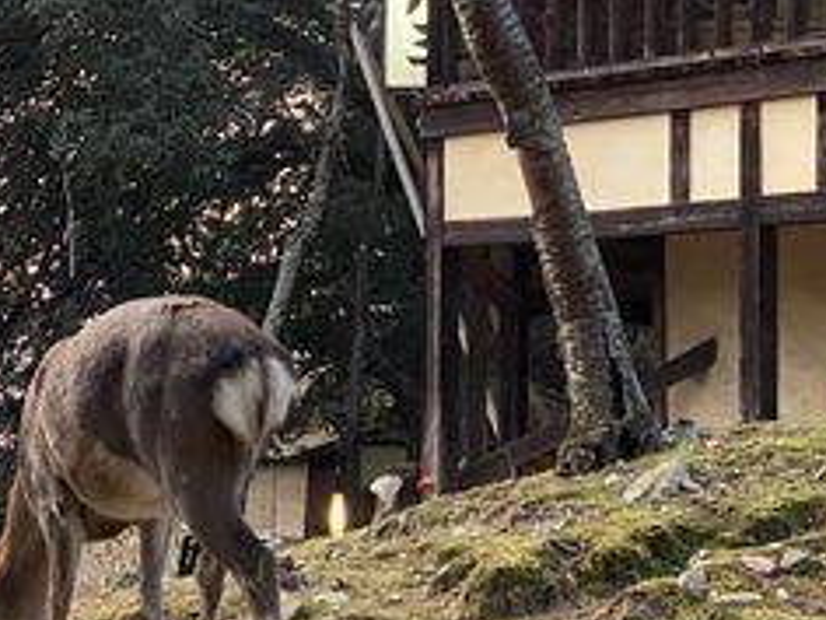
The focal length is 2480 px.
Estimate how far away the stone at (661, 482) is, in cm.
919.5
